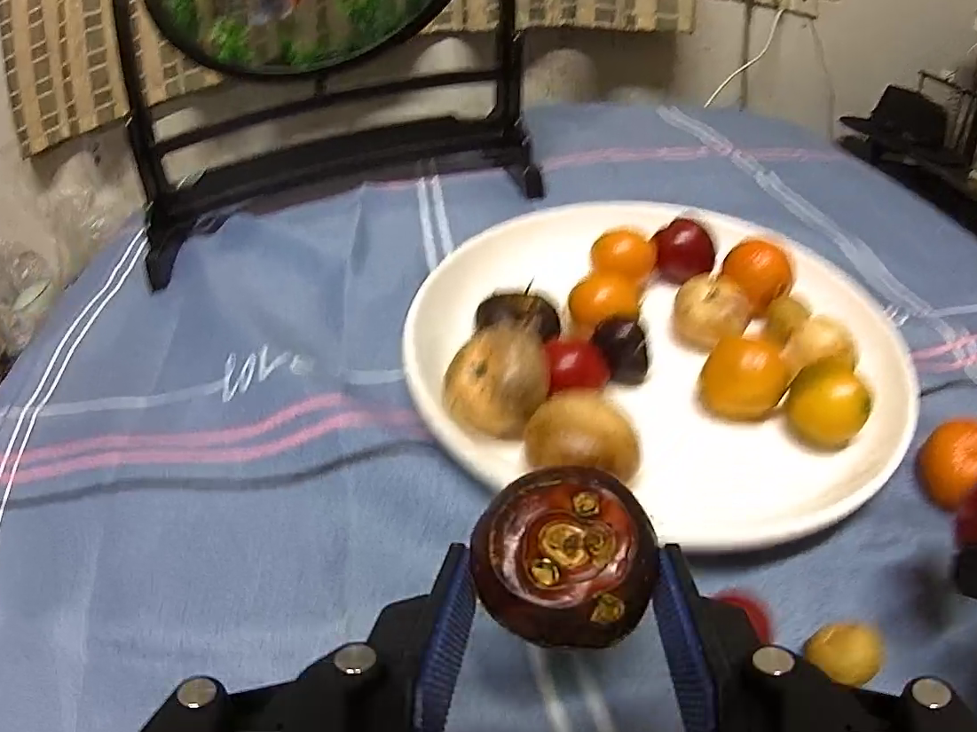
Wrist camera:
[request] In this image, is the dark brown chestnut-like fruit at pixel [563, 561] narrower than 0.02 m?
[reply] No
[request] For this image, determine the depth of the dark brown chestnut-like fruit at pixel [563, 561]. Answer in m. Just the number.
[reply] 0.106
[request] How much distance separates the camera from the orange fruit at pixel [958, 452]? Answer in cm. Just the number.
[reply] 20.4
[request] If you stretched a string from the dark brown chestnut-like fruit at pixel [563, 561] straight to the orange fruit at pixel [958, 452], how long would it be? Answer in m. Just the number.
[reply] 0.208
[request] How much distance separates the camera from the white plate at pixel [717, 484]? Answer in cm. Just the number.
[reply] 22.2
